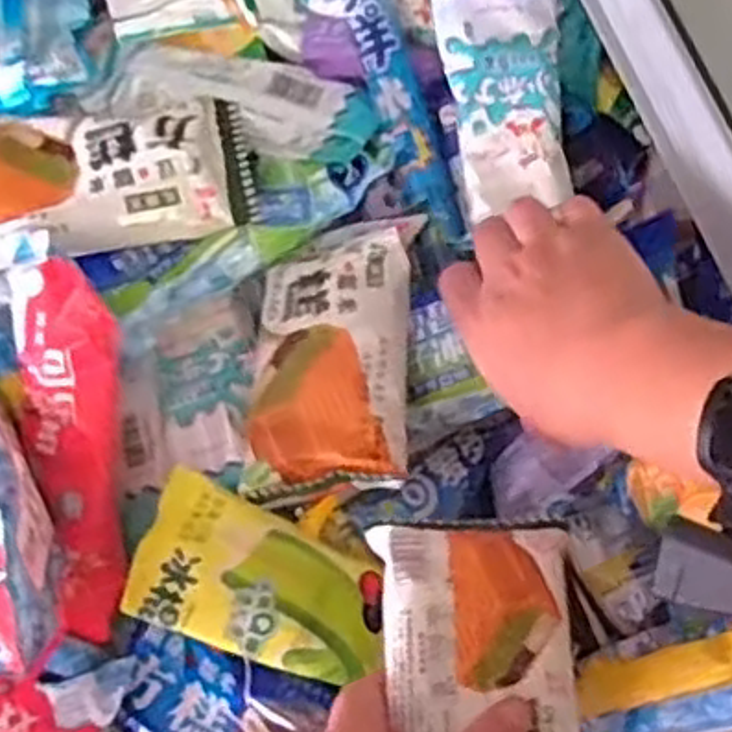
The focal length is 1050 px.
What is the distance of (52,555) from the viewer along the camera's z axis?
48.0 centimetres

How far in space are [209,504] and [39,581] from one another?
0.08 metres

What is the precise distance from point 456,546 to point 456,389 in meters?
0.12

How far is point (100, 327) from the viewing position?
0.51 m

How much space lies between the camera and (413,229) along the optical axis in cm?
55.4

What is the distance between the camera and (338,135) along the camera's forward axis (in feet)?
1.86

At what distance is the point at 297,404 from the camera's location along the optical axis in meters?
0.50

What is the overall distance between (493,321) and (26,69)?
0.29 m

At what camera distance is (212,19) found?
0.62m

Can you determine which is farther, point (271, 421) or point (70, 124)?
point (70, 124)

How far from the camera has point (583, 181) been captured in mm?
568

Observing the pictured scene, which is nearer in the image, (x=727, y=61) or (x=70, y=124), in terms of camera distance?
(x=727, y=61)

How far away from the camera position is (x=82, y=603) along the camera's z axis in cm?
52.2

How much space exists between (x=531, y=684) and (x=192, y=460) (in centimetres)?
20.8

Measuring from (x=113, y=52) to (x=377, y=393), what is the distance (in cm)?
26.5

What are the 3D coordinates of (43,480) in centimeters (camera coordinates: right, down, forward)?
(-15.0, 5.6, 52.9)

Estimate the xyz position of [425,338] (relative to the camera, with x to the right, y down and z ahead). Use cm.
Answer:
(3.1, -1.3, 53.0)

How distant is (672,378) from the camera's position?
35.9cm

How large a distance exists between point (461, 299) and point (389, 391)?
0.06m

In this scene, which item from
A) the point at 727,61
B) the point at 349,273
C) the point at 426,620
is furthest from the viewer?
the point at 349,273

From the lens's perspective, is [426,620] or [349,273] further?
[349,273]

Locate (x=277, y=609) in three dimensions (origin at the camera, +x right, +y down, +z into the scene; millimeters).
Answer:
(-38, 110, 476)

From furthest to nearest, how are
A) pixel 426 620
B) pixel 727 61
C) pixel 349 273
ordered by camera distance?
pixel 349 273 > pixel 727 61 > pixel 426 620
